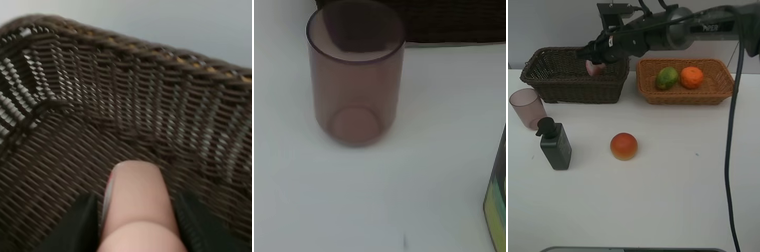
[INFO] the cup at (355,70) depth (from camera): 40.3 centimeters.
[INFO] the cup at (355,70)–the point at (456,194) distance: 12.2 centimeters.
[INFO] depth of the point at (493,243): 41.9 centimeters.
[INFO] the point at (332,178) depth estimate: 45.2 centimeters.
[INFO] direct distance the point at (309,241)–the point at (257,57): 18.9 centimeters.
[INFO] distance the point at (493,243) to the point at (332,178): 12.5 centimeters.
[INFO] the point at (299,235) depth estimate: 41.9 centimeters.
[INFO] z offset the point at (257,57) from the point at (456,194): 8.3 centimeters.
